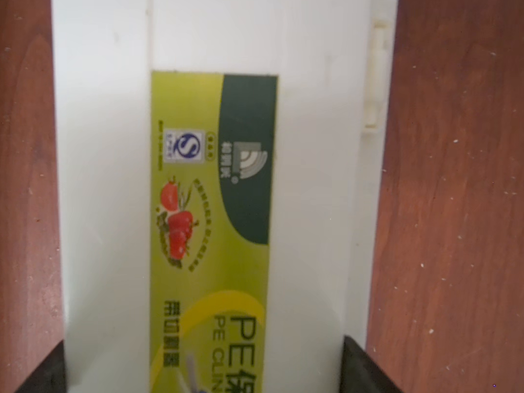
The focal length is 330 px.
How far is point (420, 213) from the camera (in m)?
0.174
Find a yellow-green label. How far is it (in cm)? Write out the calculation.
Location: (211, 112)
Edge pixels: (150, 270), (268, 274)
Size in pixels = √((268 - 150)² + (274 - 270)²) = 118 px
Actual size ≈ 2.8 cm
Distance = focal length × actual size / size in pixels = 330 × 2.8 / 118 = 7.8 cm
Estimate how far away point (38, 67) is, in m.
0.167
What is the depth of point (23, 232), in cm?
17.6
